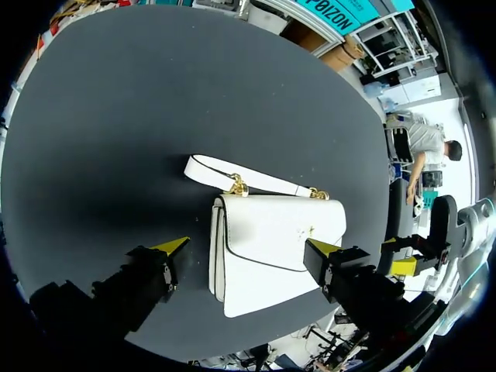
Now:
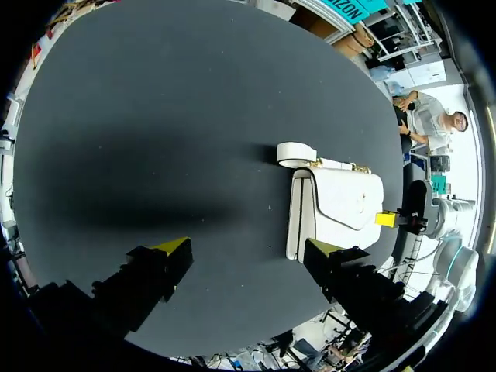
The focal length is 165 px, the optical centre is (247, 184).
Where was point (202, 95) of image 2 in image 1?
[142, 102]
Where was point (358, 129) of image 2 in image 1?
[330, 138]
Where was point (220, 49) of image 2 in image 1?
[170, 57]
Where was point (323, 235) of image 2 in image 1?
[251, 259]
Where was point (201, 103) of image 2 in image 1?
[139, 110]
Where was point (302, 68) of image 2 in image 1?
[261, 71]
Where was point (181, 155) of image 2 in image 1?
[115, 160]
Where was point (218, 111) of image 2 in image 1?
[153, 117]
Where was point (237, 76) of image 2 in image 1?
[180, 81]
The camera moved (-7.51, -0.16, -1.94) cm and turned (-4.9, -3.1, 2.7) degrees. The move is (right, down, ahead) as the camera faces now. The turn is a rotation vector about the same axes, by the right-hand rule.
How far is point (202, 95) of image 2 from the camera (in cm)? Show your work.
Match in image 1: (142, 102)
Lens distortion: too large to triangulate
Depth ≈ 17.5 cm
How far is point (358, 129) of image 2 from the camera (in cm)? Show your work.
Match in image 1: (330, 138)
Lens distortion: too large to triangulate
Depth ≈ 30.3 cm
